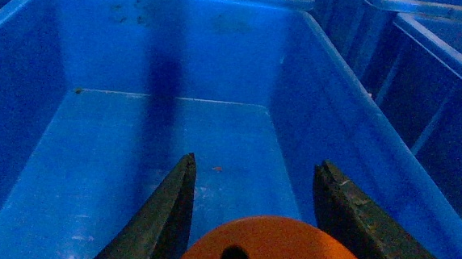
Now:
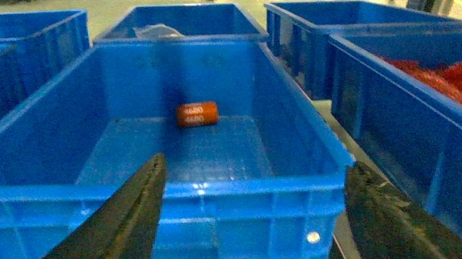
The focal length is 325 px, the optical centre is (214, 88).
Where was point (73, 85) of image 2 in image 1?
out of view
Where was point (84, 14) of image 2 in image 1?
out of view
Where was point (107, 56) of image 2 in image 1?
out of view
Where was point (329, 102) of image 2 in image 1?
hidden
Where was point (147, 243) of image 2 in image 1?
on the gripper
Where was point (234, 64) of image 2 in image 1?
[259, 35]
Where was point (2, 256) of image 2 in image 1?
out of view
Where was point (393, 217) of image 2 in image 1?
on the gripper
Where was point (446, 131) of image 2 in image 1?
out of view
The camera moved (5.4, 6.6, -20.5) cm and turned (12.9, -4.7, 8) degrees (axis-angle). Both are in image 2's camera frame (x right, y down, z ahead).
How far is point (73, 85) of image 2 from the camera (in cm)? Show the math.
Match in image 1: out of view, so can't triangulate
Depth ≈ 49.3 cm
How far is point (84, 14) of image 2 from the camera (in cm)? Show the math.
Match in image 1: out of view, so can't triangulate
Depth ≈ 103.5 cm
